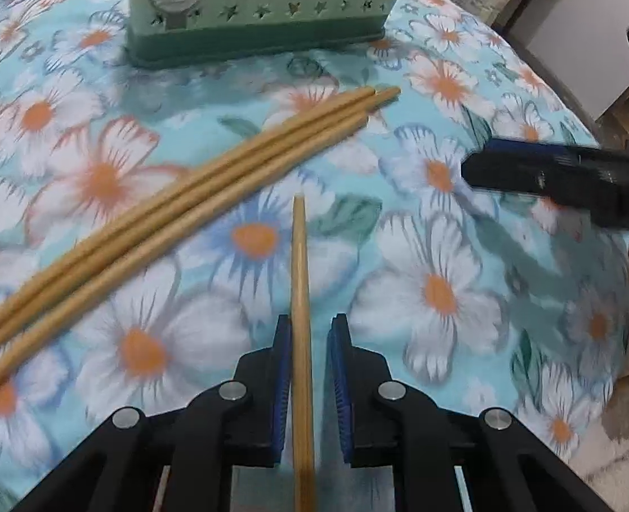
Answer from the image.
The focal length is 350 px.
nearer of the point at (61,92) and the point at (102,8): the point at (61,92)
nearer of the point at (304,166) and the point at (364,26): the point at (304,166)
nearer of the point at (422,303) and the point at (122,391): the point at (122,391)
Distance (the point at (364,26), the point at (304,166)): 13.2 cm
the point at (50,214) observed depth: 10.9 cm
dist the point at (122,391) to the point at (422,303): 11.7 cm
